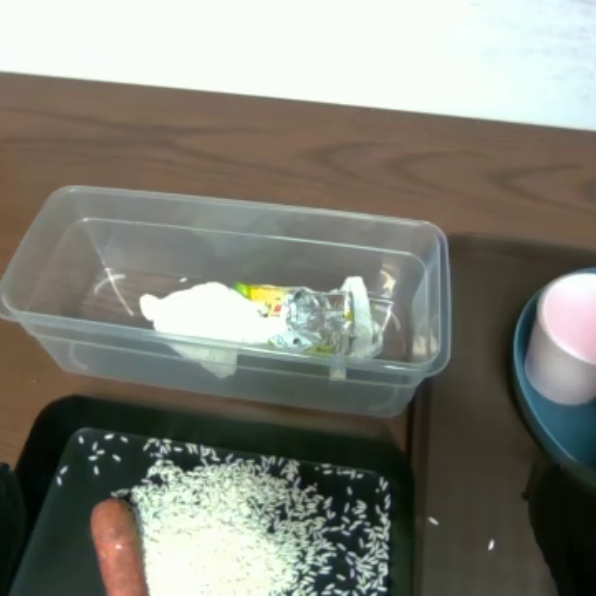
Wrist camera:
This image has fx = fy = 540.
Operator: Counting pixel columns from the left edge, does the brown serving tray at (475, 452) come after the middle column?
Robot: Yes
Operator: Suppose the planner flips the frame vertically. Which side, left or right, holds the brown serving tray at (475, 452)?
Robot: Right
